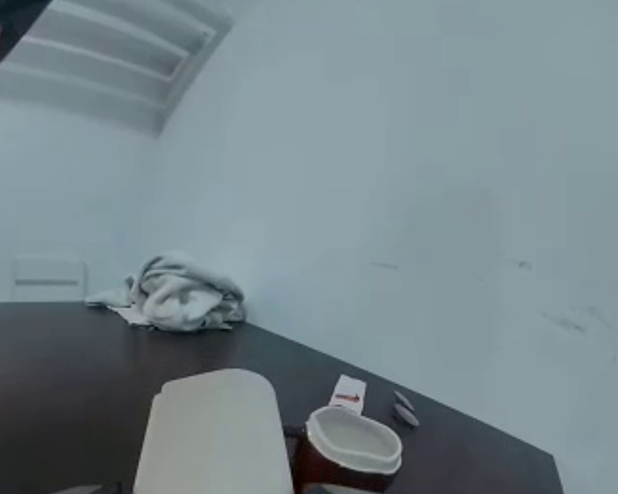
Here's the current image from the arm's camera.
How far away does the spot at (10,177) sit from the point where this was shot? Use a full sentence.

In camera coordinates, the spot at (10,177) has a depth of 0.984 m.

The spot at (120,173) is how far from the spot at (250,141)? Use a full sentence.

In the real scene, the spot at (250,141) and the spot at (120,173) are separated by 0.899 m, point to point.

What's the distance from my viewpoint to the spot at (423,190)? Use a full sentence.

The estimated depth of the spot at (423,190) from the camera is 0.756 m.

Which is the far one, the spot at (312,329) or the spot at (120,173)? Use a full sentence.

Of the spot at (312,329) and the spot at (120,173), the one with the larger depth is the spot at (120,173).

Tell me the distance from the viewpoint to the spot at (444,472). Use a full sentence.

The spot at (444,472) lies at roughly 0.354 m from the camera.

